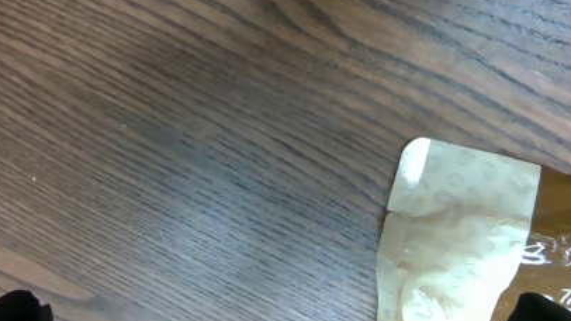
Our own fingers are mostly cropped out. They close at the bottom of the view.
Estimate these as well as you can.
Question: Compared with the jaws, is the beige snack pouch on the left or the right?
Answer: right

